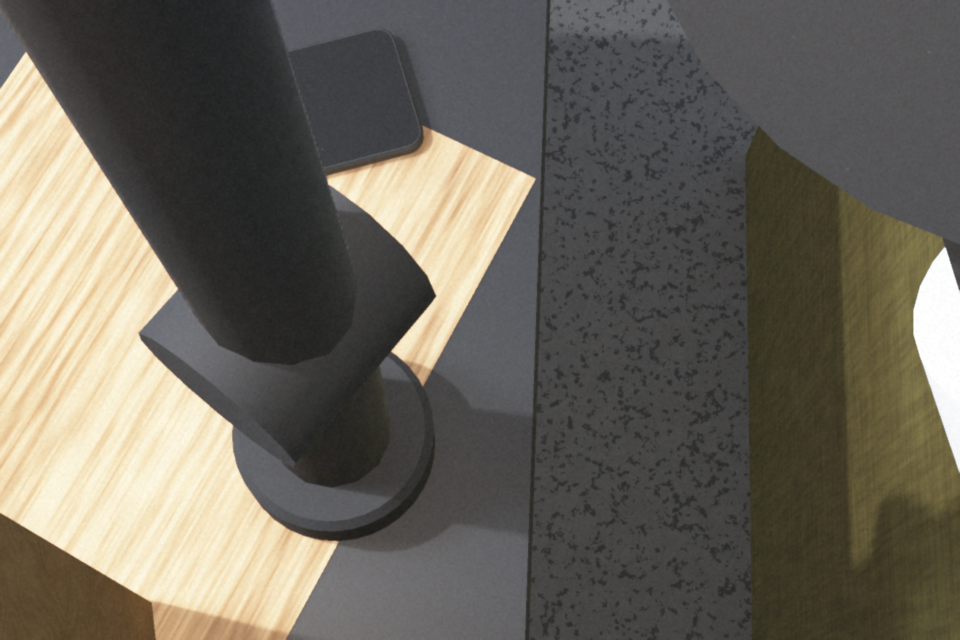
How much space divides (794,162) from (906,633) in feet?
1.649

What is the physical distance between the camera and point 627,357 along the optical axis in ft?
4.665

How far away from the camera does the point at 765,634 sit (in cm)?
127.5

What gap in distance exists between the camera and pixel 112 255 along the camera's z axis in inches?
28.79

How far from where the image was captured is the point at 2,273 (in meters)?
0.728

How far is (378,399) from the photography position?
1.939 feet

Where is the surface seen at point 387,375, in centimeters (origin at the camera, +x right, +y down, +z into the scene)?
(-4.3, 2.6, 67.6)

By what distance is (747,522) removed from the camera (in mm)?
1371

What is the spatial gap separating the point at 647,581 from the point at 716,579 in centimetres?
6.5

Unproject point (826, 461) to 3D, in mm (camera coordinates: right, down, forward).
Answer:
(259, 106, 1075)

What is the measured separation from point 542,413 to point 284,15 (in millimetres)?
698

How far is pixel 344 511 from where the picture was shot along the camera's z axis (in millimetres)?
656

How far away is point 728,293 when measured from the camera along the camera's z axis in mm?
1443

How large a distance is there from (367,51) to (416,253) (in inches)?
4.50

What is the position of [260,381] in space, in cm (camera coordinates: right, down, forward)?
(-7.2, 2.0, 47.2)

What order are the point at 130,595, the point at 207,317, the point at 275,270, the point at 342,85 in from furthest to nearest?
the point at 342,85 → the point at 130,595 → the point at 207,317 → the point at 275,270

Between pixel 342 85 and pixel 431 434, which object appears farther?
pixel 342 85

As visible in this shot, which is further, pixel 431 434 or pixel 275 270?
pixel 431 434

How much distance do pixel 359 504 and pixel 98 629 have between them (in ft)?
0.452

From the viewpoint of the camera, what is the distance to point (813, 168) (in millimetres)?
208

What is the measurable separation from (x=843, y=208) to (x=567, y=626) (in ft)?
1.639

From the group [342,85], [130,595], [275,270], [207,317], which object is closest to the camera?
[275,270]

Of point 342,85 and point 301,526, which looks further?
point 342,85
